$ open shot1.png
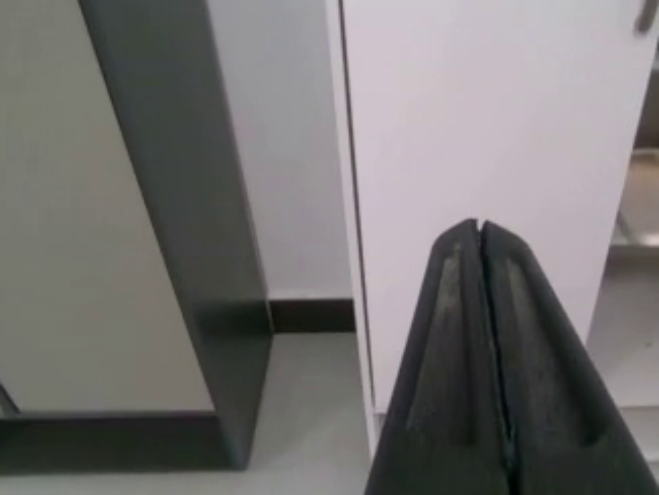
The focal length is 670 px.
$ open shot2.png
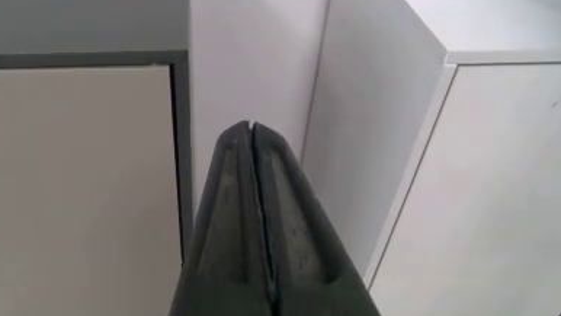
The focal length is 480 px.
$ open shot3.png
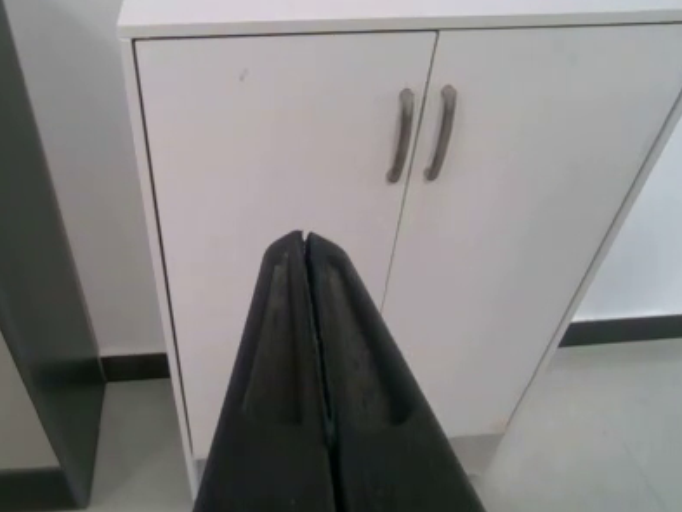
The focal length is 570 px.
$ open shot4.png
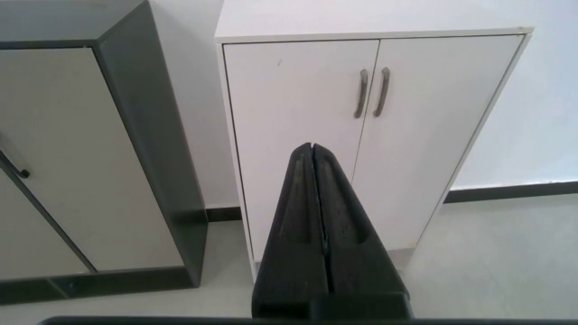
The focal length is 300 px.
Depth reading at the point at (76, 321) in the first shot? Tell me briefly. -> Maybe 0.747 metres.
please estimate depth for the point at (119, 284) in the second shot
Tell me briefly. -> Somewhere near 0.481 metres.
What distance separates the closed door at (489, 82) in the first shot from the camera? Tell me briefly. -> I'd estimate 0.531 metres.
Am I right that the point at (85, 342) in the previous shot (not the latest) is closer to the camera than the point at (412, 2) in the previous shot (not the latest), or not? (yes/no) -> No
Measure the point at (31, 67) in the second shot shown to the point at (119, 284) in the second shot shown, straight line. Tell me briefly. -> 0.261 metres or so.
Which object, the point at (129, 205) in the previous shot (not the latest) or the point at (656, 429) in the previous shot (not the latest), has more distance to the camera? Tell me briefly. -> The point at (656, 429) in the previous shot (not the latest) is deeper.
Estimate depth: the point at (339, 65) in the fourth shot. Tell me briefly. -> It's roughly 0.489 metres from the lens.
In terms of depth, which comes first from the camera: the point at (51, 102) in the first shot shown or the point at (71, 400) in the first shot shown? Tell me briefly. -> The point at (51, 102) in the first shot shown is the nearer one.
